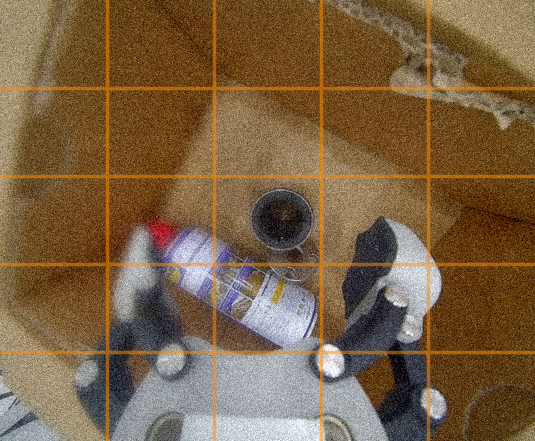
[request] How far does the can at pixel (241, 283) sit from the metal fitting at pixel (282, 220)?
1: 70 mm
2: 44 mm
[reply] 1
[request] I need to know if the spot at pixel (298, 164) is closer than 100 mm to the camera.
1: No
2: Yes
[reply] 1
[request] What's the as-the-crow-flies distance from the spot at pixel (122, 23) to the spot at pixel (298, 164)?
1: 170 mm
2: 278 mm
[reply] 1
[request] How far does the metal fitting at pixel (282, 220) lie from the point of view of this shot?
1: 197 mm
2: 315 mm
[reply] 1
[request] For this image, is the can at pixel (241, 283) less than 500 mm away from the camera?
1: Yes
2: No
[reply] 1
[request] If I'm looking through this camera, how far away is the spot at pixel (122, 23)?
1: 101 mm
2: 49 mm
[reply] 1
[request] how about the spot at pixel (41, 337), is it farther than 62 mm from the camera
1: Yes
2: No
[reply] 1
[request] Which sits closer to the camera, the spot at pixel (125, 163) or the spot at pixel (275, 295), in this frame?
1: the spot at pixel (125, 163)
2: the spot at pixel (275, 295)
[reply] 1
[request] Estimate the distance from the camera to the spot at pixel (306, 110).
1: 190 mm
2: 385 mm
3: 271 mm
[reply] 1
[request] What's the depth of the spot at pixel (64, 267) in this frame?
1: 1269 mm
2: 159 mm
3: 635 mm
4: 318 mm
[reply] 2
